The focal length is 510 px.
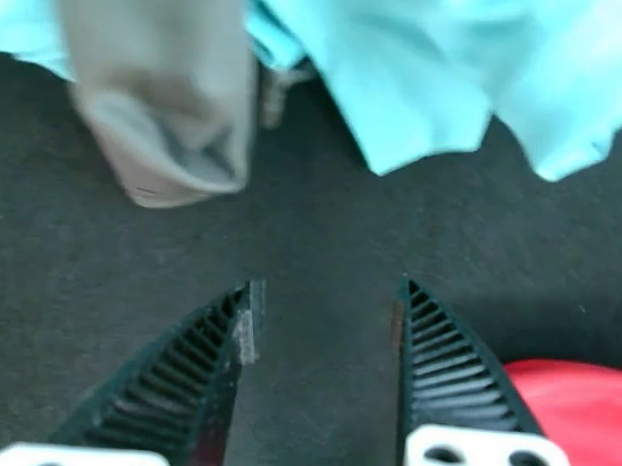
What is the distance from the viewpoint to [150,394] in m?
0.09

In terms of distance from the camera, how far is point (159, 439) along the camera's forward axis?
8.4cm

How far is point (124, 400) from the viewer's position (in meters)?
0.09

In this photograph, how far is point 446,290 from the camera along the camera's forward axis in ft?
0.68

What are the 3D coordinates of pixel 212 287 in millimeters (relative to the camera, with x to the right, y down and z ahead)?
(-42, 23, 221)

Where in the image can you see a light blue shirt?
(408, 40)

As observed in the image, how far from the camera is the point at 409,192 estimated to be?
7.98 inches

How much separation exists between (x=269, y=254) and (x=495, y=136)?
101mm

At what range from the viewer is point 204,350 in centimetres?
10.9

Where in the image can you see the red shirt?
(602, 425)

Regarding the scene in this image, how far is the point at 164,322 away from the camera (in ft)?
0.74

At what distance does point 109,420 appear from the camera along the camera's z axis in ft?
0.28

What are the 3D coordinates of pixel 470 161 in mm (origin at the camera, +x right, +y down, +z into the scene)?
(62, -28, 198)

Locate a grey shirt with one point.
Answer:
(160, 85)
